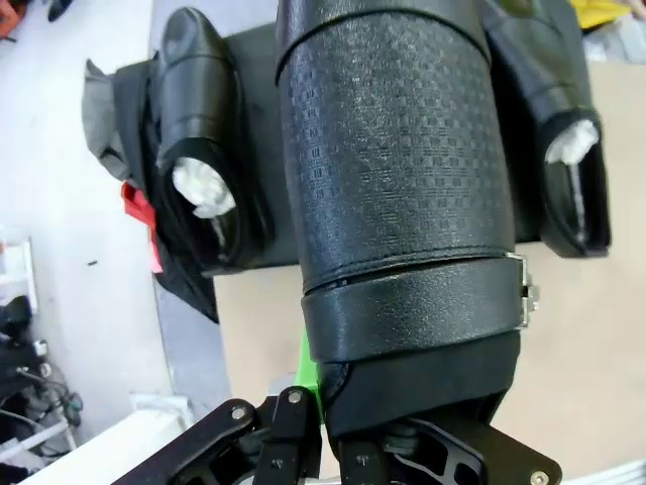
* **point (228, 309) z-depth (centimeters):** 48.1
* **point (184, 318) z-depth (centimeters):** 160.9
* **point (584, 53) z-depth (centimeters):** 26.2
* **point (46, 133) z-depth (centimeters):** 176.5
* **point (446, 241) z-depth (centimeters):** 8.9
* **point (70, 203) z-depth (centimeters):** 173.7
